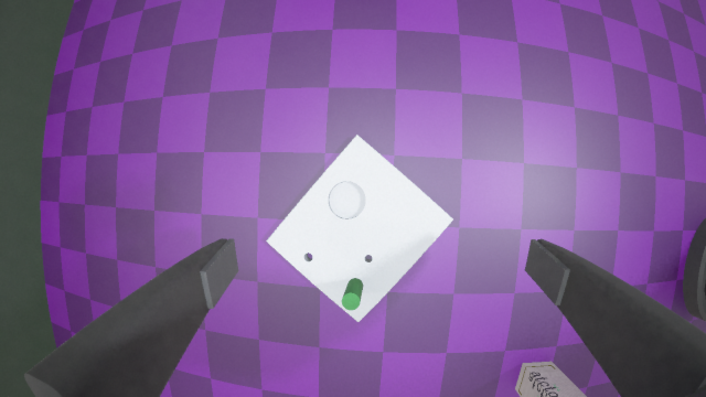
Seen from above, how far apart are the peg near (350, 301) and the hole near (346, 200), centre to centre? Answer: 0.046 m
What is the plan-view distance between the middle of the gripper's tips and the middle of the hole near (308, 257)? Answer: 0.042 m
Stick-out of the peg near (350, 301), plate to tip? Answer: 0.028 m
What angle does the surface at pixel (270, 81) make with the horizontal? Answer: 0 degrees
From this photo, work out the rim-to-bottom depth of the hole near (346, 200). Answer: 0.005 m
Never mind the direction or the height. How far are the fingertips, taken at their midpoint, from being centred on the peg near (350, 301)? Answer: 0.031 m
